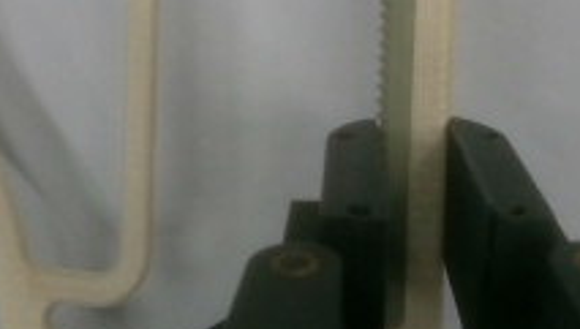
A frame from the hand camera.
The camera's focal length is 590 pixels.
> Report the depth value at the point at (197,17). Reply in plain English.
Depth: 5.2 inches.
> Okay, the point at (42,281) versus the point at (483,292): which one's closer to the camera? Reply in plain English.
Looks like the point at (483,292).
> Depth reading at the point at (58,254)? Reply in plain English.
Estimated at 5.6 inches.
> depth check: the point at (279,175) vs the point at (456,159), which is farther
Reply in plain English.
That would be the point at (279,175).
